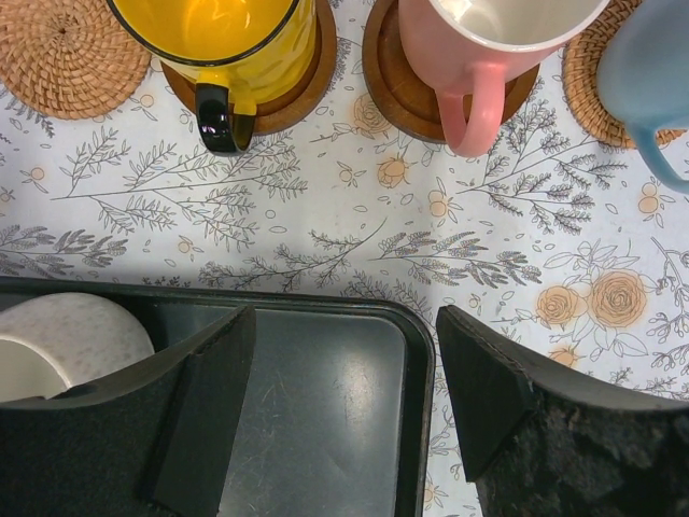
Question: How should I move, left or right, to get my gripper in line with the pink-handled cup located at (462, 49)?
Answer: Right

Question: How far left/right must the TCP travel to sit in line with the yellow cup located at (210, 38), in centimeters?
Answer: Left 8.3cm

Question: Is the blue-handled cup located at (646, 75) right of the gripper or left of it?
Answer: Right

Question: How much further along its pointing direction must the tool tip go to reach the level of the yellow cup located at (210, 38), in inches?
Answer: 7.3in

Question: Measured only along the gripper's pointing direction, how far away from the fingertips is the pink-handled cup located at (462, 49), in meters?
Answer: 0.093m

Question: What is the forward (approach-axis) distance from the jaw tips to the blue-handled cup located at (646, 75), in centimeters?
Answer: 12.8cm

